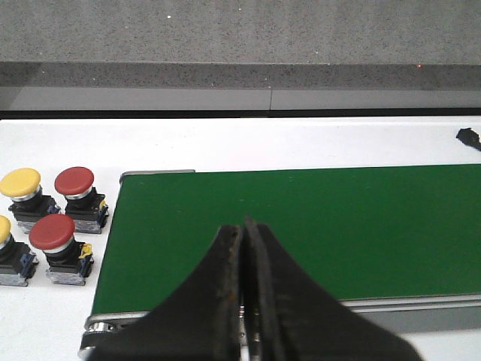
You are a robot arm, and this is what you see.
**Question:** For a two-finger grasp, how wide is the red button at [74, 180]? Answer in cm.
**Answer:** 3.7 centimeters

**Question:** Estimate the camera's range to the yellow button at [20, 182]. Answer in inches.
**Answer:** 14.7 inches

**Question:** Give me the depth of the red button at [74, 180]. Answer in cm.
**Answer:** 37.6 centimeters

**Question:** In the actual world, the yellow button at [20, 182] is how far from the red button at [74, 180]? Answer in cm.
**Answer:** 5.1 centimeters

